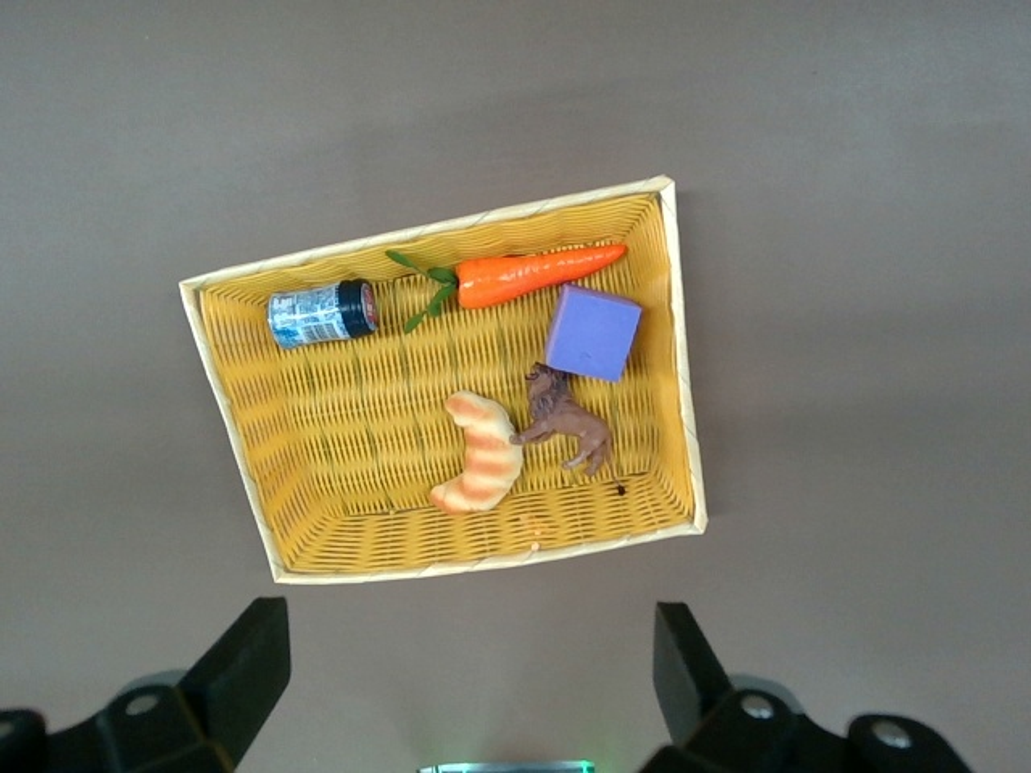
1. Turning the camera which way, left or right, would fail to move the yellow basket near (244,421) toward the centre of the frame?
Right
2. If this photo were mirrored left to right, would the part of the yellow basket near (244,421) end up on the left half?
No
